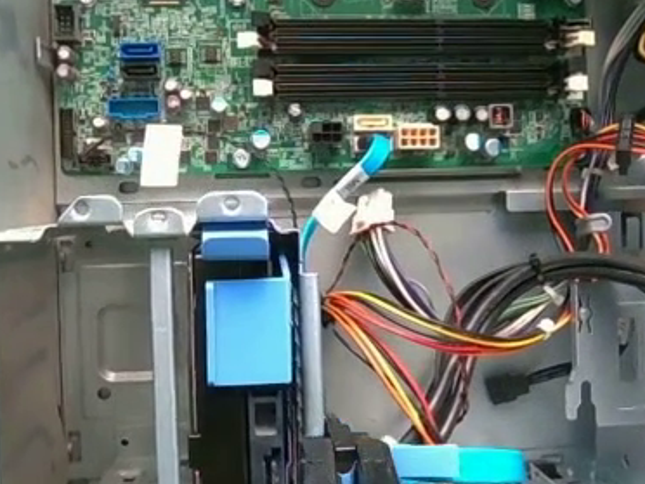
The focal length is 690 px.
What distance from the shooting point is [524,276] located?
28.5 centimetres

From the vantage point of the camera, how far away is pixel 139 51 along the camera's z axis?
28.9cm

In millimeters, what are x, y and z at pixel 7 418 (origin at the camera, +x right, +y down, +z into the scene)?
(-107, 60, 232)

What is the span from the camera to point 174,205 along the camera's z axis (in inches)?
12.03

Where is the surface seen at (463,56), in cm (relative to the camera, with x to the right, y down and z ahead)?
(6.5, -8.5, 31.2)

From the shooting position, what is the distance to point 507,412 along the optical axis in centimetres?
34.3

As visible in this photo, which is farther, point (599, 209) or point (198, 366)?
point (599, 209)

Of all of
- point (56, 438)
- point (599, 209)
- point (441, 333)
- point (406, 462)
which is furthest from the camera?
point (599, 209)

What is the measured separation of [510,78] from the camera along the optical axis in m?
0.313

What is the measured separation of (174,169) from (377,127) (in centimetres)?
10.3

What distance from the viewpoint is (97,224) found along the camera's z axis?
16.4cm

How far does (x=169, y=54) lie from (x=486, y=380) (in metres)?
0.215

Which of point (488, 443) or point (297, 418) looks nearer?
point (297, 418)

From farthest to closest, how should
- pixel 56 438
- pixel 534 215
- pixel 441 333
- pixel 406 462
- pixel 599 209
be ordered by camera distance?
pixel 534 215 > pixel 599 209 > pixel 56 438 > pixel 441 333 > pixel 406 462

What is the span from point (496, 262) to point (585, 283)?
0.057 metres

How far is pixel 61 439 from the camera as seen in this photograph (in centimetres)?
29.3

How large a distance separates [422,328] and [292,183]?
9.4 centimetres

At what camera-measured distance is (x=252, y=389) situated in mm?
174

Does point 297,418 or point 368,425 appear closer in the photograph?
point 297,418

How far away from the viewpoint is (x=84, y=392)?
0.316 m

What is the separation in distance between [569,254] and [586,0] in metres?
0.129

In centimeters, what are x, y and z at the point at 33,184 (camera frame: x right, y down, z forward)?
(-11.3, -2.2, 26.5)

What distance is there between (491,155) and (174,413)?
0.650ft
